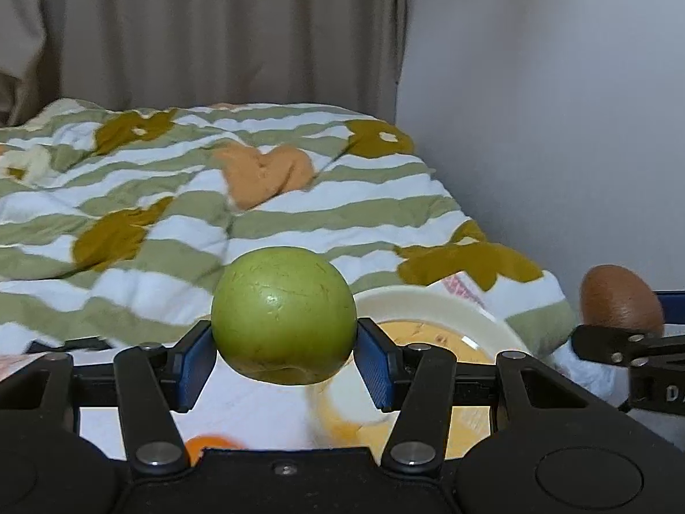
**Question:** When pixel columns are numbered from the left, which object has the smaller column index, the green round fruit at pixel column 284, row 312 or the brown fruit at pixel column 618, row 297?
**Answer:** the green round fruit

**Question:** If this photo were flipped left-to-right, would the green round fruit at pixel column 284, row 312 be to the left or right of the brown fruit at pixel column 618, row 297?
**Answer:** right

